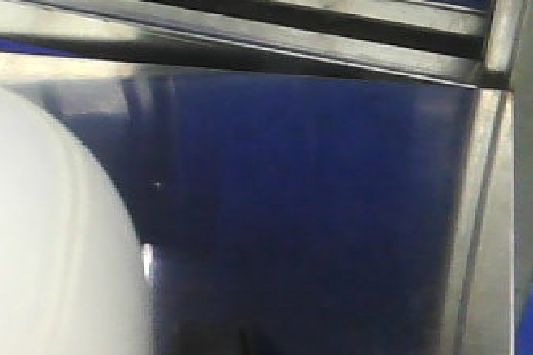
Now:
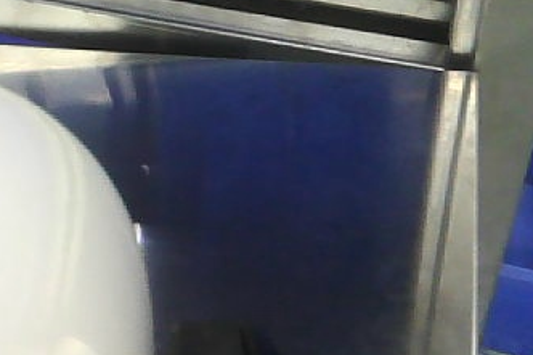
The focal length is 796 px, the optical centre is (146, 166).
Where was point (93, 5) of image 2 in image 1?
[114, 15]
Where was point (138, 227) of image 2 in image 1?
[150, 246]
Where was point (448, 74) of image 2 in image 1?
[482, 93]
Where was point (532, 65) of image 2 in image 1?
out of view
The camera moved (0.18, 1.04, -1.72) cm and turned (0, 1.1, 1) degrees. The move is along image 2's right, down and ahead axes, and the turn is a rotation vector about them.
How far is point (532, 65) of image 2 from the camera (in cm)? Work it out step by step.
Same point in image 1: out of view, so can't triangulate
Depth by eye ≈ 52.1 cm
